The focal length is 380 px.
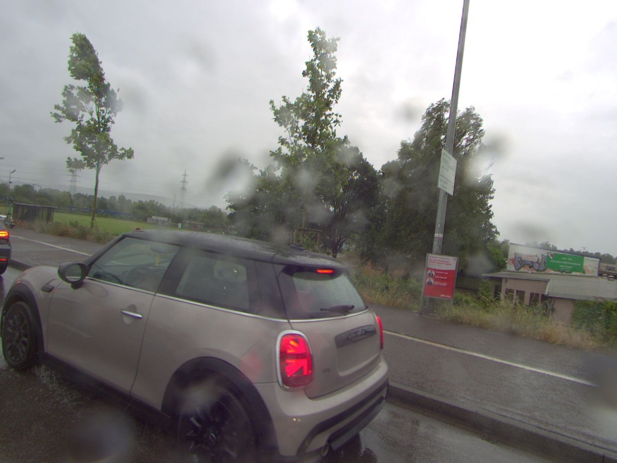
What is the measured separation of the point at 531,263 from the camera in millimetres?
49167

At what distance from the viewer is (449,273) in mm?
7845

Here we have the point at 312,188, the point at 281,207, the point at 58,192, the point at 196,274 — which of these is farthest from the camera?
the point at 281,207

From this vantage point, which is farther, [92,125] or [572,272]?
[572,272]

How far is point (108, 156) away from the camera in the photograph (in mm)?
17520

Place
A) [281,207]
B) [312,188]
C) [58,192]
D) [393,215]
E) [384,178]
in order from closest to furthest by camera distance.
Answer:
1. [312,188]
2. [58,192]
3. [393,215]
4. [384,178]
5. [281,207]

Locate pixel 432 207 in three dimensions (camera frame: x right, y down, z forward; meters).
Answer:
(11.06, -2.04, 33.57)

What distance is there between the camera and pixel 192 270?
4.40 m

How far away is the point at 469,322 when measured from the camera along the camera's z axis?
7.40 m

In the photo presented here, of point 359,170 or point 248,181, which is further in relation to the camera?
point 248,181

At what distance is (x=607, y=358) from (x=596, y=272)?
49.8m

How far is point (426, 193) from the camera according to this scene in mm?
36594

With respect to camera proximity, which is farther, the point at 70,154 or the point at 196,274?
the point at 70,154

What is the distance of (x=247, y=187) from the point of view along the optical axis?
4466 centimetres

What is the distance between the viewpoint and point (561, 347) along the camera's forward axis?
6.33m

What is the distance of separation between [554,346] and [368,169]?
3448cm

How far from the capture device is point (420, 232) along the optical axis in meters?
32.6

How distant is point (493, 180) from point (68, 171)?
3095 centimetres

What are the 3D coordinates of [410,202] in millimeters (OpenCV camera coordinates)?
(9150, -2491, 33852)

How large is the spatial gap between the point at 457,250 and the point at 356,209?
1074 centimetres

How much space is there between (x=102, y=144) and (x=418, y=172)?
2441 cm

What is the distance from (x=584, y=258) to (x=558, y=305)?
1489 inches

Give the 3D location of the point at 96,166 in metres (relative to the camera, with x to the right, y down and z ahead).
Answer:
(-9.47, -2.79, 17.62)
